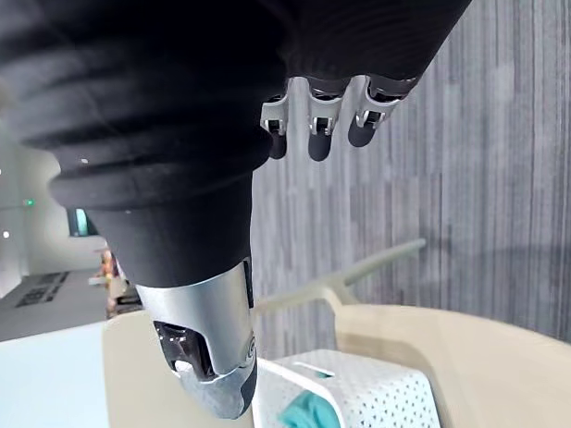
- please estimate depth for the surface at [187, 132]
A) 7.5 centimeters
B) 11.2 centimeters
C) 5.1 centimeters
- C
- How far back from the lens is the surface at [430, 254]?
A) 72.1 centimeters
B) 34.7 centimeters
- A
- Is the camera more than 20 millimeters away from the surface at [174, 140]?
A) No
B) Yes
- B
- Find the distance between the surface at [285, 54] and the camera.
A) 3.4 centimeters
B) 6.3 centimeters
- B
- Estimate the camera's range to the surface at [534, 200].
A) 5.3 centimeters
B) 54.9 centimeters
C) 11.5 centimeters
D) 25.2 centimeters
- B
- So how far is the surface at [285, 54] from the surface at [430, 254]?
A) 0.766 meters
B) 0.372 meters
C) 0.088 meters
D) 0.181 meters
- A
